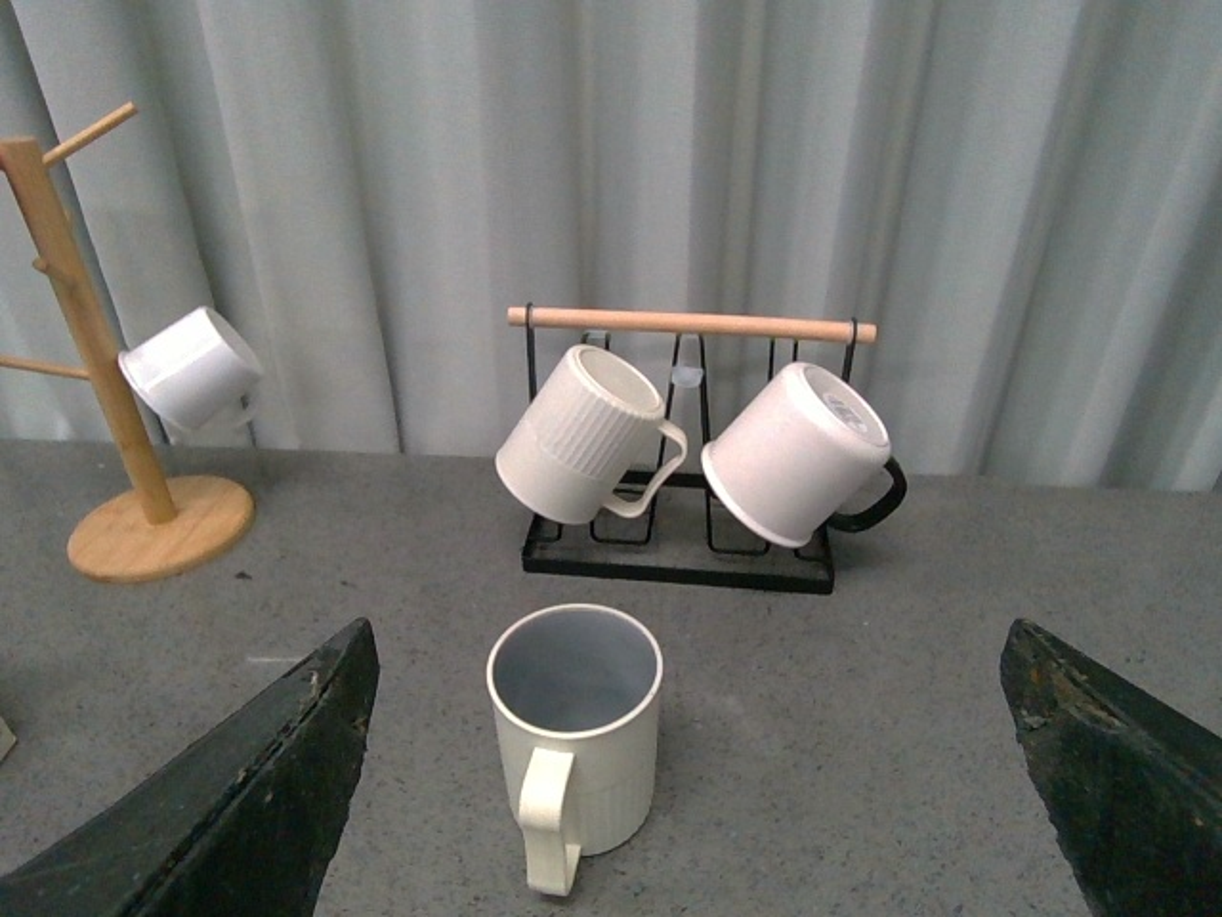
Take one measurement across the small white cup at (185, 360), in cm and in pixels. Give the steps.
True size ≈ 6.4 cm
Endpoints: (163, 331), (221, 407)
Size in pixels = sqrt((221 - 163)^2 + (407 - 331)^2) = 96 px
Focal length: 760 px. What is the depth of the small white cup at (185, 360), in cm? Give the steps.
Distance from the camera = focal length * true size / size in pixels = 760 * 6.4 / 96 = 50.7 cm
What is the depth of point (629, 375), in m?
0.51
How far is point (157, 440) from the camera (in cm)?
72.6
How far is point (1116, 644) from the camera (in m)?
0.50
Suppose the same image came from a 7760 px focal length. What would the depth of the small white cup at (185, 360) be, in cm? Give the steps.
Distance from the camera = focal length * true size / size in pixels = 7760 * 6.4 / 96 = 517.3 cm
